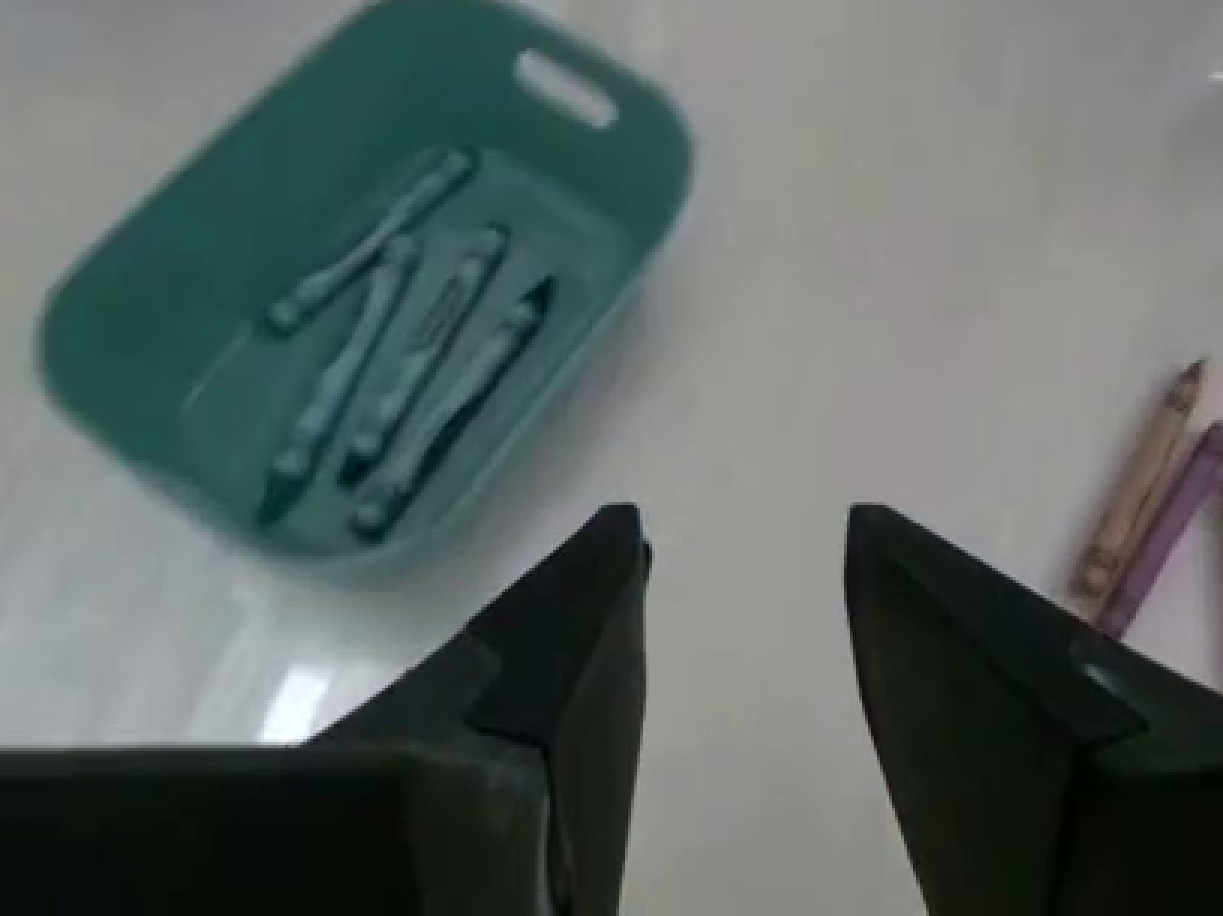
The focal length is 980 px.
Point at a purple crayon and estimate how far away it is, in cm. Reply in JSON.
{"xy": [1197, 482], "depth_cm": 29.3}
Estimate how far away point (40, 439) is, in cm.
26.6
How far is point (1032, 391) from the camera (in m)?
0.308
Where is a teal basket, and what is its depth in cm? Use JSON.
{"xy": [449, 70], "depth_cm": 29.1}
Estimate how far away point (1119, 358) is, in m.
0.317
